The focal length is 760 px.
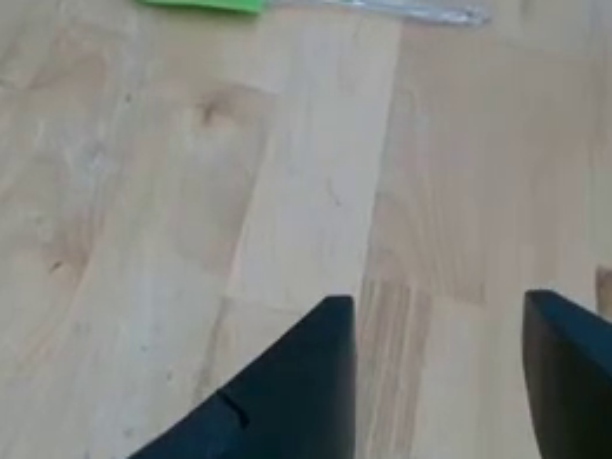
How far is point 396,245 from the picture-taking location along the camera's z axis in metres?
0.29

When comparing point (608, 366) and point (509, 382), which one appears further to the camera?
point (509, 382)

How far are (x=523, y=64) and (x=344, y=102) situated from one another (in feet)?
0.33

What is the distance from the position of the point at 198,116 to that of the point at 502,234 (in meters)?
0.13

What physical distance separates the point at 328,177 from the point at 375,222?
0.03 m

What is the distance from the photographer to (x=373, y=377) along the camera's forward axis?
261 millimetres

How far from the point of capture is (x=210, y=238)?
0.912 ft

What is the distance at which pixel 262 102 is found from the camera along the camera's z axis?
0.32 m

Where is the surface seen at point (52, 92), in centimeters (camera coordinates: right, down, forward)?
(-9.8, -5.3, 30.1)

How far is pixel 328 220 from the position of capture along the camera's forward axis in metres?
0.29

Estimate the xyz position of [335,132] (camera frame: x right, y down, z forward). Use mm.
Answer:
(13, -40, 316)

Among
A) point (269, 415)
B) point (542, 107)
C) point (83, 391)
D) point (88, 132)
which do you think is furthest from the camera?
point (542, 107)

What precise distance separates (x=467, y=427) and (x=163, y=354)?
0.10 meters

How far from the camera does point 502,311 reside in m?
0.28

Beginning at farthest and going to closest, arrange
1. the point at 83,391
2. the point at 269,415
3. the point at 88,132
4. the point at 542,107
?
the point at 542,107
the point at 88,132
the point at 83,391
the point at 269,415

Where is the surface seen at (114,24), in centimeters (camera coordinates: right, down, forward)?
(-8.1, -8.7, 32.6)

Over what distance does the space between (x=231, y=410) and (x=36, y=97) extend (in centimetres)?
25.4

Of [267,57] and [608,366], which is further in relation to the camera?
[267,57]

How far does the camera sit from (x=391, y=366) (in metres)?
0.26

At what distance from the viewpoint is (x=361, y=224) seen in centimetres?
29.4

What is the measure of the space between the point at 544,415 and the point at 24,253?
20.9 centimetres

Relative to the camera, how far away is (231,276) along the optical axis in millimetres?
272

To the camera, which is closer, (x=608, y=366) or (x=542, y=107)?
(x=608, y=366)
